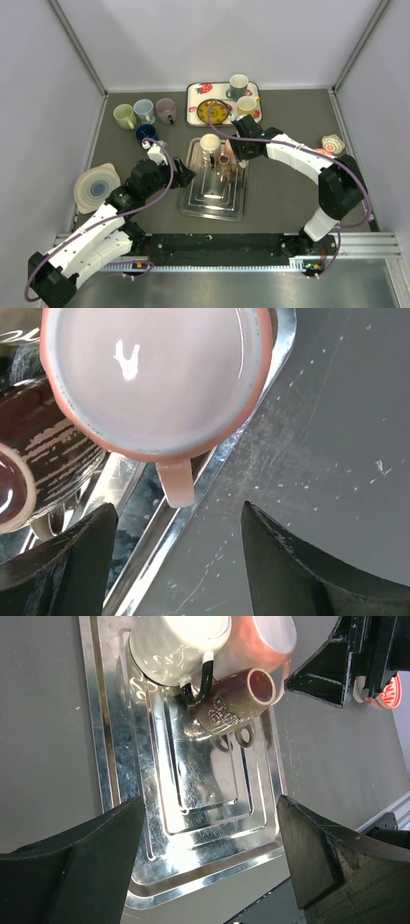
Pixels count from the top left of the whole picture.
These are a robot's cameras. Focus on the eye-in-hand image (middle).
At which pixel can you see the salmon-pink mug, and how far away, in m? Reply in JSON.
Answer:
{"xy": [156, 334], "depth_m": 0.112}

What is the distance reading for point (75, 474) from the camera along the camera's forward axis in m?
0.159

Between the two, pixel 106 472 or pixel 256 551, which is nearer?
pixel 256 551

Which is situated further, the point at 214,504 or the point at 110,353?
the point at 214,504

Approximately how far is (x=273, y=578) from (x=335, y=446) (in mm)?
147

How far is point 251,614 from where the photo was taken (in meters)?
0.266

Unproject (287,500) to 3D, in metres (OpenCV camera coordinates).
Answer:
(0.054, 0.026, 0.236)

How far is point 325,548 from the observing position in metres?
0.250

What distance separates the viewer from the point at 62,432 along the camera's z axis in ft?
0.498

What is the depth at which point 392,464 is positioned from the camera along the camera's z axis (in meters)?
0.232

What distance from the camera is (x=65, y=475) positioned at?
0.149 meters

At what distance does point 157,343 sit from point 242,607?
0.704ft

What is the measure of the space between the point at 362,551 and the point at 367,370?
12.6cm

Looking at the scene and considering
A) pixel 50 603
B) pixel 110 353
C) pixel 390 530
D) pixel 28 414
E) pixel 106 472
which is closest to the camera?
pixel 50 603

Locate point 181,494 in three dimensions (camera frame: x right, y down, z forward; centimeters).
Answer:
(-1.1, 1.5, 16.7)

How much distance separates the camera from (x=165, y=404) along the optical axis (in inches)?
4.70

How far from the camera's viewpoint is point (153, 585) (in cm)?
25.2

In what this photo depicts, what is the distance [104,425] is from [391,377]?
0.177 m
